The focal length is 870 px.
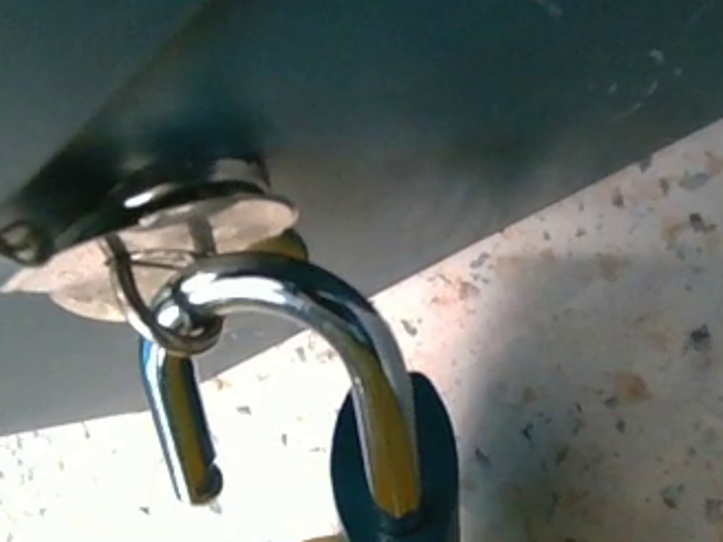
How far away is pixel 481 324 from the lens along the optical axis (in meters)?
0.098

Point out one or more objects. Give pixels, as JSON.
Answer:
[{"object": "small metal ring", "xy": [146, 320]}]

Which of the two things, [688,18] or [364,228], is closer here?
[688,18]

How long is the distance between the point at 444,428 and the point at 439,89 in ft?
0.102

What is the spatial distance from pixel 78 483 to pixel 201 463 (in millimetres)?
92

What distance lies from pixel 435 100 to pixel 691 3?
1.9 cm

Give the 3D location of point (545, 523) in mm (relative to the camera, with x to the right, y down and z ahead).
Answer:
(20, 27, 93)

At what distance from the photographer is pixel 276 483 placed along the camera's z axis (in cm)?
12.4

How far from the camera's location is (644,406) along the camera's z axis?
3.33 inches

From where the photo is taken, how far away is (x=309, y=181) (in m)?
0.072

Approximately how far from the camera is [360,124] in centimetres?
6.5

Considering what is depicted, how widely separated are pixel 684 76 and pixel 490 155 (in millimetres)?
17

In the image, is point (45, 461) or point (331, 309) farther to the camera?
point (45, 461)

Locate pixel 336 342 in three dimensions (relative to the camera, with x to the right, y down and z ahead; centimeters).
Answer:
(-0.2, 0.6, 6.7)

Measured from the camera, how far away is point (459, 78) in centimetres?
6.2

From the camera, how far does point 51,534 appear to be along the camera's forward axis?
17.1 cm

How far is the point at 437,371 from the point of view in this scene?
103 mm

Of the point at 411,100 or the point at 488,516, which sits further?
the point at 488,516
